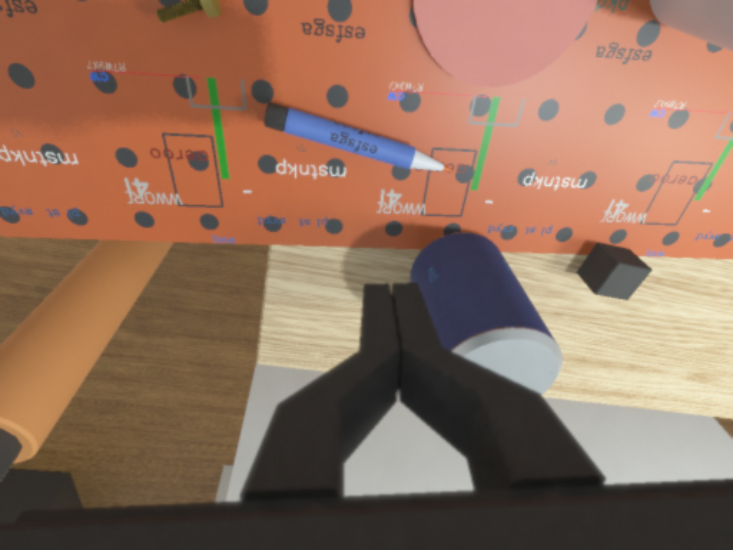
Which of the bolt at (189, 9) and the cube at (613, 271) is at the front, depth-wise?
The bolt
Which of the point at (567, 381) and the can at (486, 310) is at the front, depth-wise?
The can at (486, 310)
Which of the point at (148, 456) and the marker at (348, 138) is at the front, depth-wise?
The marker at (348, 138)
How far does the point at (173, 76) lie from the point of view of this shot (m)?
0.224 metres
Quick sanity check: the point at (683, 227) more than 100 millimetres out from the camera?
Yes
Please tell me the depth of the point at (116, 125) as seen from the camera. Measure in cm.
23.7 centimetres
